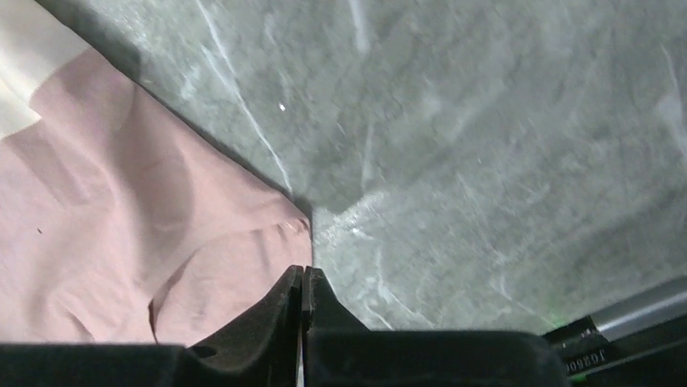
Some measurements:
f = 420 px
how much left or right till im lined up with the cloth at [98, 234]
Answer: 98 millimeters to the left, more or less.
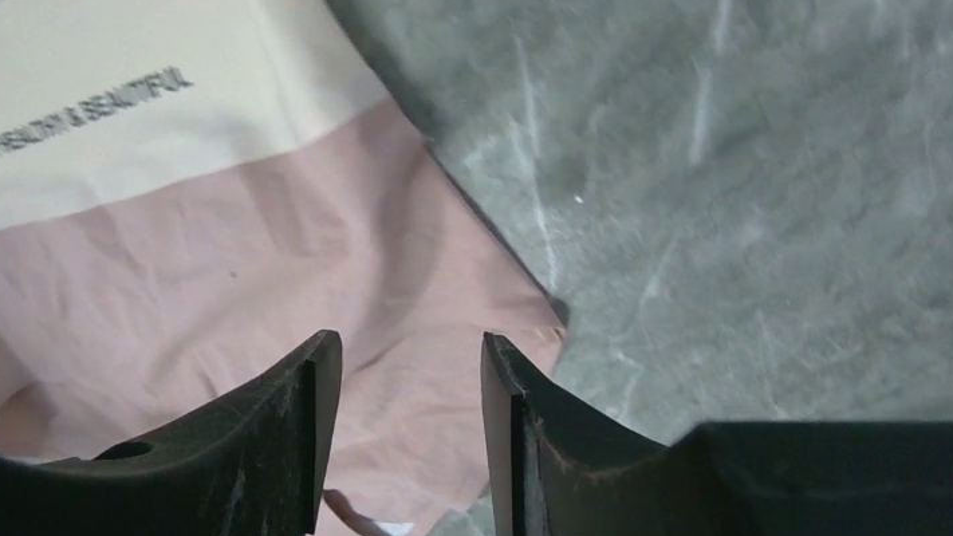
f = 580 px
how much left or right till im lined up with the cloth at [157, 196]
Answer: 100 millimeters to the left, more or less.
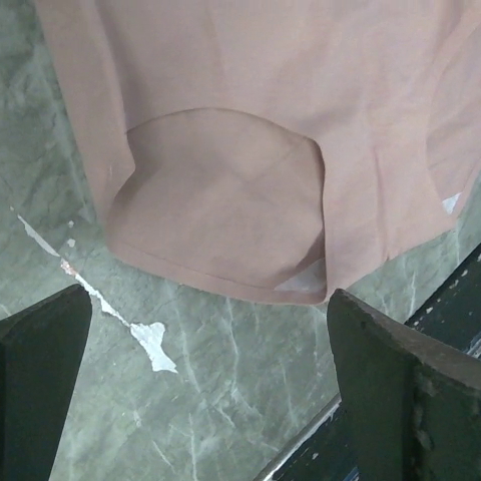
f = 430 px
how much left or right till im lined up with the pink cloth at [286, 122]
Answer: 38 millimeters to the right, more or less.
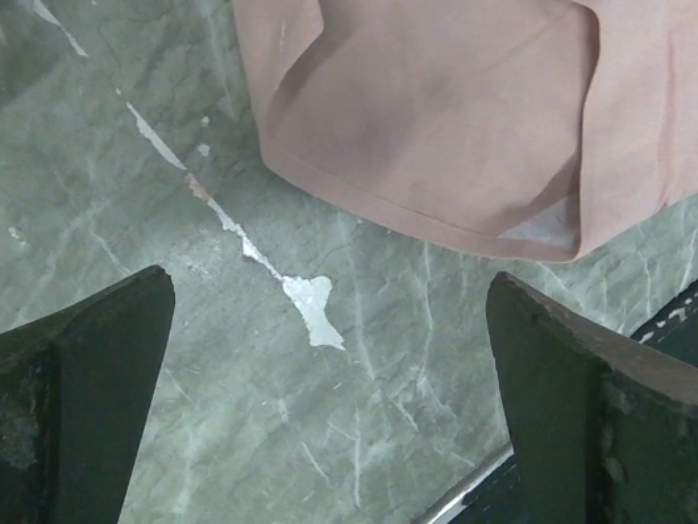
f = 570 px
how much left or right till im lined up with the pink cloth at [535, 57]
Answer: 71 millimeters to the right, more or less.
